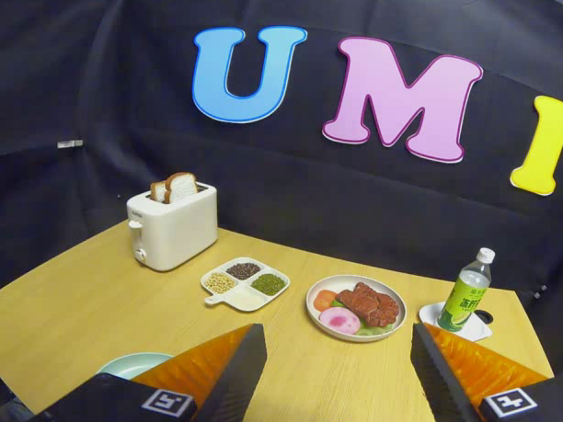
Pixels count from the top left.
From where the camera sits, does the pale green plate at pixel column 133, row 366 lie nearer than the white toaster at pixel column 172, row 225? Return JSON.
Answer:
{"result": true}
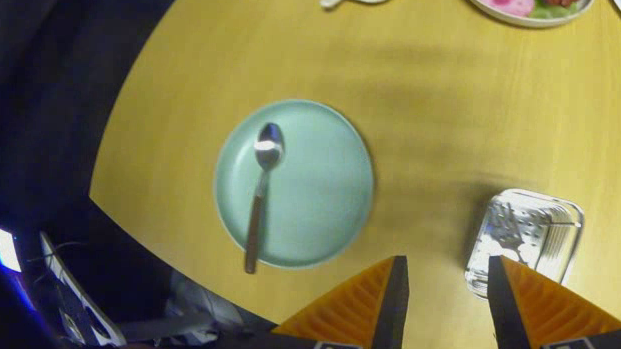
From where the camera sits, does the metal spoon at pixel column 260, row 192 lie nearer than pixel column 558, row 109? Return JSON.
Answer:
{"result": false}
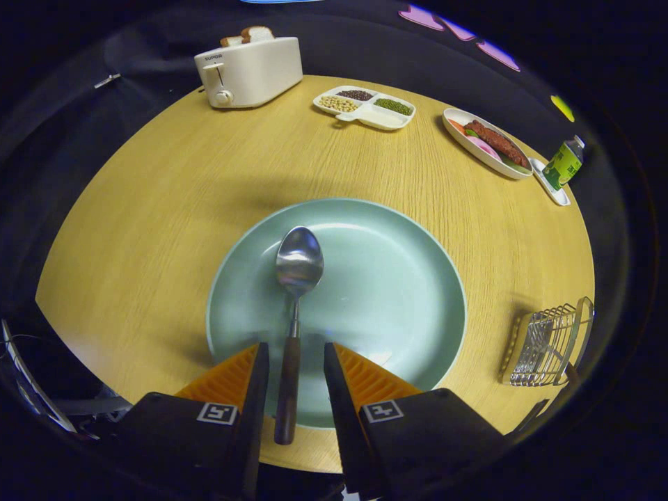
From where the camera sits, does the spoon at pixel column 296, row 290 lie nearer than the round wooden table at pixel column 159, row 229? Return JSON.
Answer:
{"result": true}
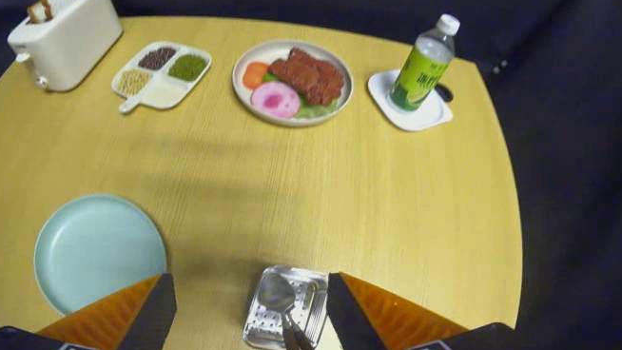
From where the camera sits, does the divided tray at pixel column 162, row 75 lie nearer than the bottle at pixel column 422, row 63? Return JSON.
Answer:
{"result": false}
